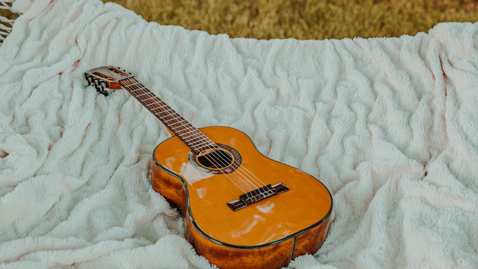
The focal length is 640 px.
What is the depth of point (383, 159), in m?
1.988
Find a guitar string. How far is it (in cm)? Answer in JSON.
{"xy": [204, 144], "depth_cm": 198.5}
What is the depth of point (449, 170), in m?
1.895
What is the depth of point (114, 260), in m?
1.722
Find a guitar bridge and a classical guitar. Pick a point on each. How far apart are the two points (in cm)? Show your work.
Guitar bridge: at (257, 196), depth ≈ 178.5 cm
Classical guitar: at (230, 188), depth ≈ 182.4 cm
Difference in the image plane ≈ 7.6 cm
Depth difference = 182.4 - 178.5 = 3.9 cm
Distance = √(difference in the image plane² + depth difference²) = √(7.6² + 3.9²) = 8.5 cm
